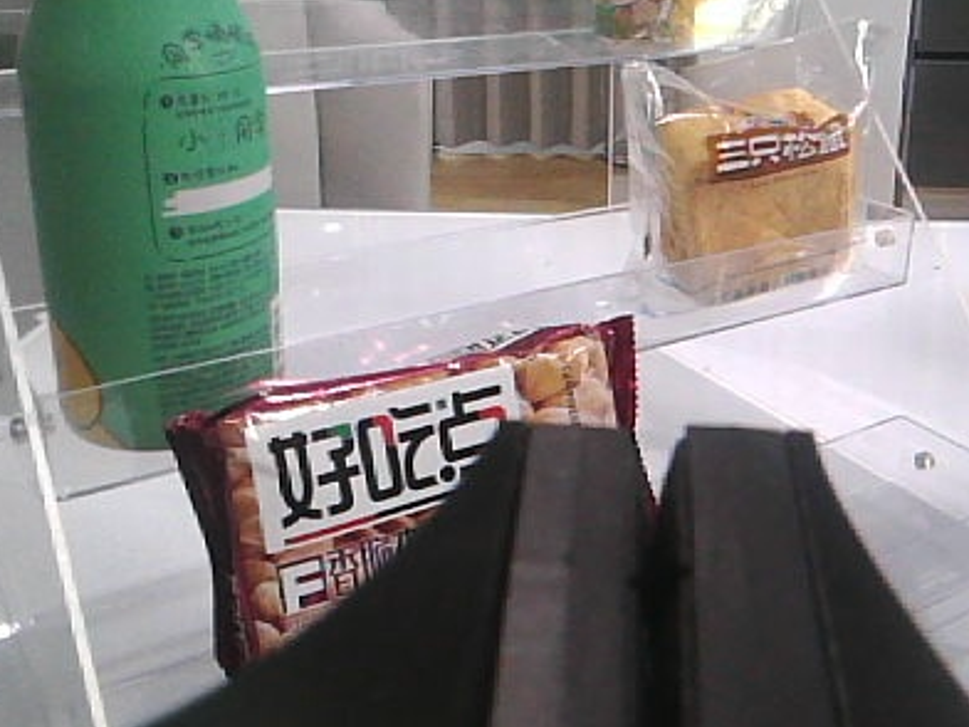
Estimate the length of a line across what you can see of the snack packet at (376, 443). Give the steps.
Physical size ≈ 12.6 cm
Endpoints: (205, 545), (582, 323)
Apparent size = √((582 - 205)² + (545 - 323)²) = 438 px
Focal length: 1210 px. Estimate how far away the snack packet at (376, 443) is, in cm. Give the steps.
Distance from the camera = focal length × physical size / apparent size = 1210 × 12.6 / 438 = 34.8 cm
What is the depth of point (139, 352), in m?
0.345
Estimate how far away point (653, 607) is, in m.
0.088
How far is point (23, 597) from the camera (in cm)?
45.9
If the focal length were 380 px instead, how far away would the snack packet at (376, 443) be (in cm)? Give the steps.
Distance from the camera = focal length × physical size / apparent size = 380 × 12.6 / 438 = 10.9 cm
